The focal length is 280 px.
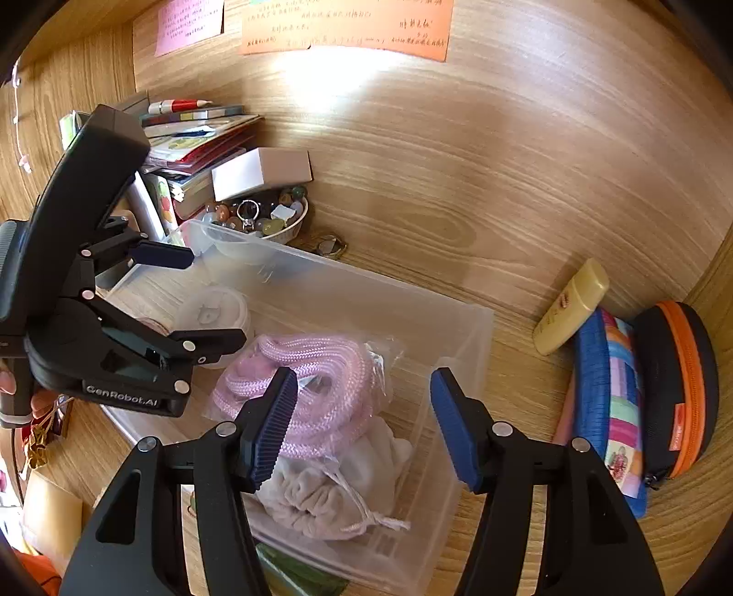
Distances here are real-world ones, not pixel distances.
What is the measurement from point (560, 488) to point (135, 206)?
39.0 cm

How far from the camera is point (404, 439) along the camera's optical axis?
0.559ft

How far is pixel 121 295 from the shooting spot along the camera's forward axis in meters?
0.243

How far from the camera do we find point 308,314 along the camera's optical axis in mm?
241

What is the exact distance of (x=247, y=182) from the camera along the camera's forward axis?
0.217 m

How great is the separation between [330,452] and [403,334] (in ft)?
0.359

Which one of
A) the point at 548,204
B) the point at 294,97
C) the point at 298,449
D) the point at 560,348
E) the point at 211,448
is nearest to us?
the point at 211,448

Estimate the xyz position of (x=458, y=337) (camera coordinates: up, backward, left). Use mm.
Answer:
(-22, -188, -67)

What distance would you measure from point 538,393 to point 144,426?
1.107ft

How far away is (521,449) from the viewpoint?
0.211ft

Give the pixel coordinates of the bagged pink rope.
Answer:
(316, 367)

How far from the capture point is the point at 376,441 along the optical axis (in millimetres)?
143

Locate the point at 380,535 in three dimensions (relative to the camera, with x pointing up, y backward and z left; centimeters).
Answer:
(-14.3, -13.3, -1.2)

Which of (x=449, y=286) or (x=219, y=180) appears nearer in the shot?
(x=219, y=180)

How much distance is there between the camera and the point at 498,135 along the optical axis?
0.577ft

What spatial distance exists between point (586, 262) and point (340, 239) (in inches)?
9.89

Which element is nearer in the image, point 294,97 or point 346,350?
point 346,350

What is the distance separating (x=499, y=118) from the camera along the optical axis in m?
0.166
